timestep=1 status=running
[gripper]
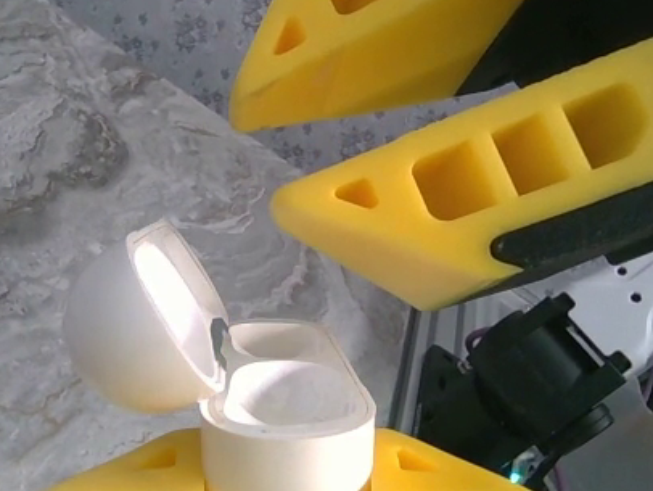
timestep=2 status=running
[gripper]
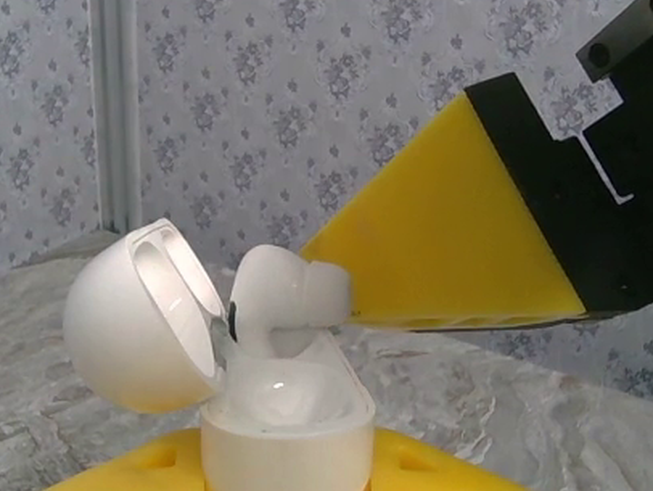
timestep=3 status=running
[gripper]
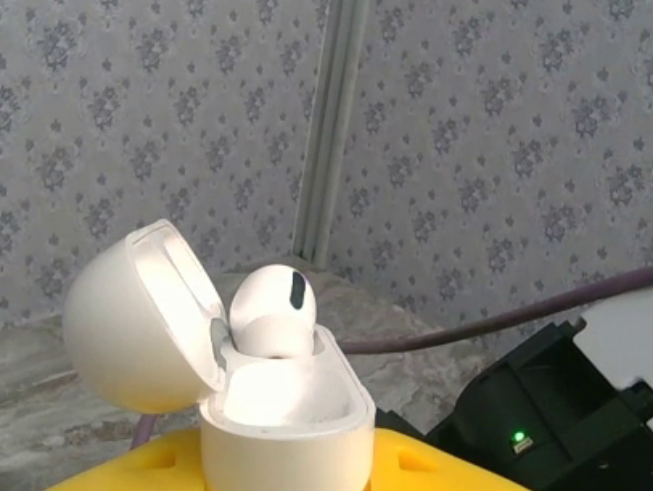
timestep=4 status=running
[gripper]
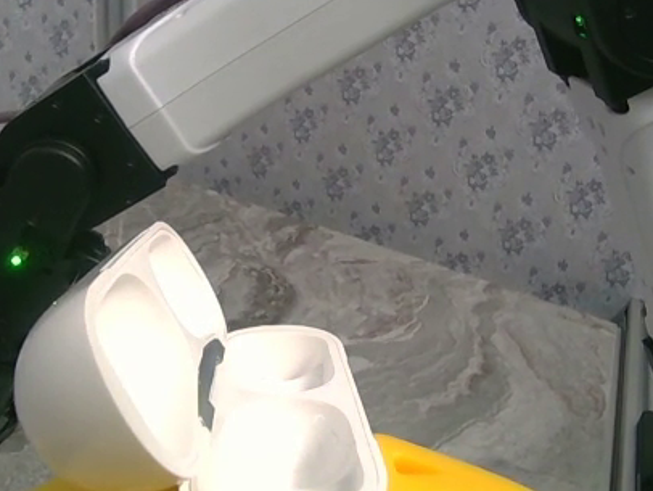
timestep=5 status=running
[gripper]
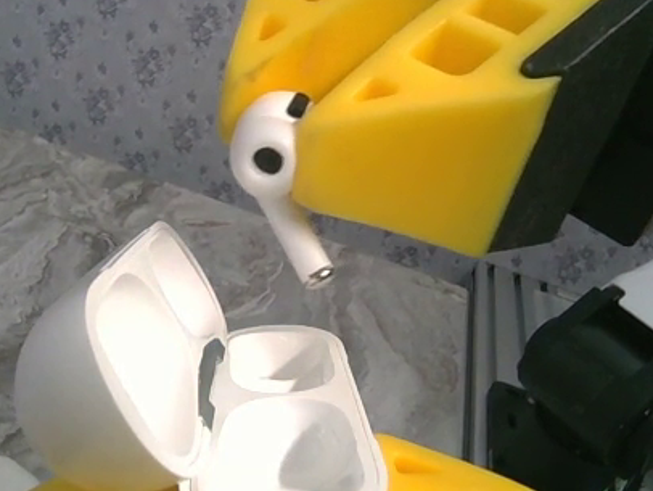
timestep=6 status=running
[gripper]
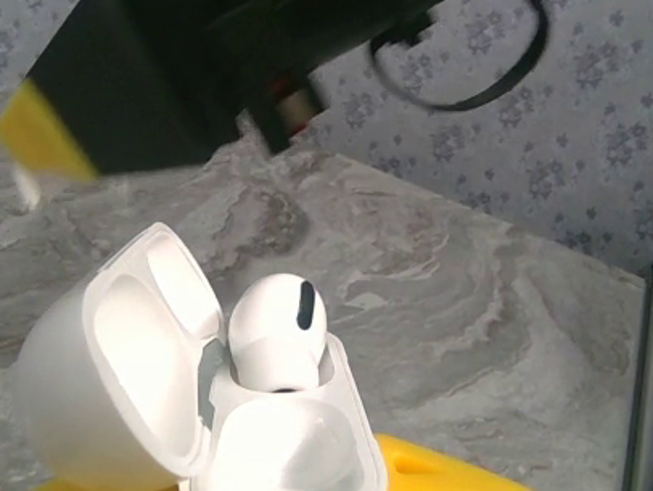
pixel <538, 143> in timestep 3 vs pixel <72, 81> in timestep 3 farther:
pixel <538, 143> in timestep 3
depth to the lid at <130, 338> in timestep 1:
0.066 metres
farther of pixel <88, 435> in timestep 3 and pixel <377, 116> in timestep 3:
pixel <377, 116> in timestep 3
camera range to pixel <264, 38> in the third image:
0.831 metres
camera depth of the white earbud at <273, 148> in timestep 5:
0.096 metres
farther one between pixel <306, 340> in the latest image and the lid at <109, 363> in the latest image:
pixel <306, 340> in the latest image
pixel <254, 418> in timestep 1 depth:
0.075 metres
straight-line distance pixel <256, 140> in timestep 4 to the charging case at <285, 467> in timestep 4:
0.815 metres
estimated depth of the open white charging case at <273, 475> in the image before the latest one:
0.067 metres
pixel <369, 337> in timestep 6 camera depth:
0.481 metres
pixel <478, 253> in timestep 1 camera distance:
0.094 metres
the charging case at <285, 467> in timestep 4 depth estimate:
0.068 metres
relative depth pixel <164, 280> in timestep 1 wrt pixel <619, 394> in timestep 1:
-0.642 metres
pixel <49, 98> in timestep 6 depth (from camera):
0.170 metres
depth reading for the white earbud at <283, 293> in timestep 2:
0.106 metres
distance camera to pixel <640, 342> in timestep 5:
0.363 metres
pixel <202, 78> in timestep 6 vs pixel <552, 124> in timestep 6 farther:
pixel <552, 124> in timestep 6
